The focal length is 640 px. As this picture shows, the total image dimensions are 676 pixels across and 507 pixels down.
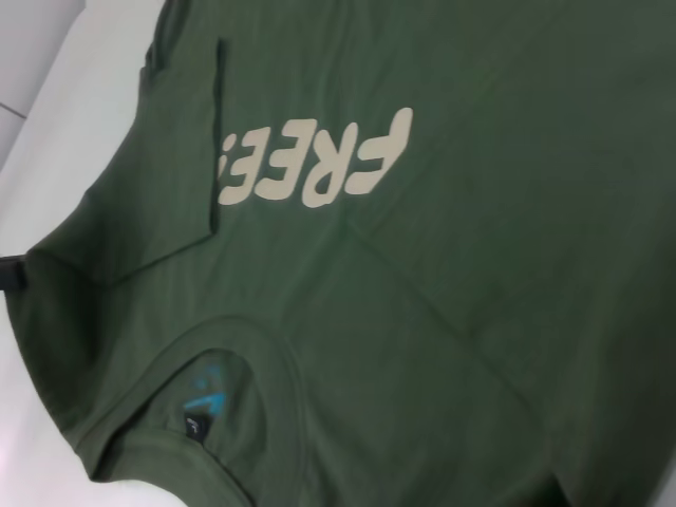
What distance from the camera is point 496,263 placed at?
254 millimetres

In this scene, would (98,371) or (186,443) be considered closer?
(186,443)

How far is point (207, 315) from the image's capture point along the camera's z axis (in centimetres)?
37.9

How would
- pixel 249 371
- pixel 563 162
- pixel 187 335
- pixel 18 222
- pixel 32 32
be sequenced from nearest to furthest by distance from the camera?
pixel 563 162
pixel 249 371
pixel 187 335
pixel 18 222
pixel 32 32

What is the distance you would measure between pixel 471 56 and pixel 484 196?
0.081 meters

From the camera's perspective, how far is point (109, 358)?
1.446 ft

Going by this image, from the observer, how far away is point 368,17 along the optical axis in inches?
15.07

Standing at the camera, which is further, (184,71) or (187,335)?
(184,71)

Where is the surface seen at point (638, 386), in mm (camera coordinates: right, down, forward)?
(92, 41, 202)

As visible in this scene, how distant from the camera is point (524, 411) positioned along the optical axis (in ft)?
0.736

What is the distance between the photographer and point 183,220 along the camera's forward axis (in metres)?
0.443

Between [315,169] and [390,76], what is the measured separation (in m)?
0.065

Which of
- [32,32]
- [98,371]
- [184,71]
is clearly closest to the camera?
[98,371]

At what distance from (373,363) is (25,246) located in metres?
0.499

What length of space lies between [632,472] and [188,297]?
0.280 metres

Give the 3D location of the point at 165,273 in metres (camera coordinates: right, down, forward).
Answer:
(-0.121, 0.012, 0.435)

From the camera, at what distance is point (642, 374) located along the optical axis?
0.664ft

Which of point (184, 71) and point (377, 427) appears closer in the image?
point (377, 427)

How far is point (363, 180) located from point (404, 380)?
113 mm

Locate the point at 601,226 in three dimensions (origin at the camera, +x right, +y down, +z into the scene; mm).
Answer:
(92, -10, 230)

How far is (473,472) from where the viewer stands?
229mm

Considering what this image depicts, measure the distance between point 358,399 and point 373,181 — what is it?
0.364 feet

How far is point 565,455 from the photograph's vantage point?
0.210 m
